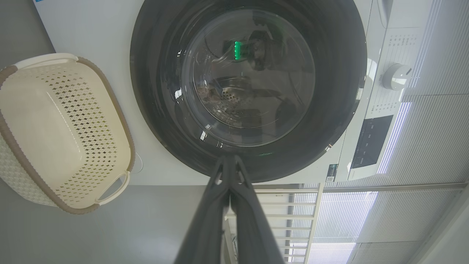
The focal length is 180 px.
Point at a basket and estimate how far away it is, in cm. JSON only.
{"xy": [67, 151], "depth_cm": 42.6}
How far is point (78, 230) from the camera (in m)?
0.43
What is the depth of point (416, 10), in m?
0.30
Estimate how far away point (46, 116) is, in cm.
38.2
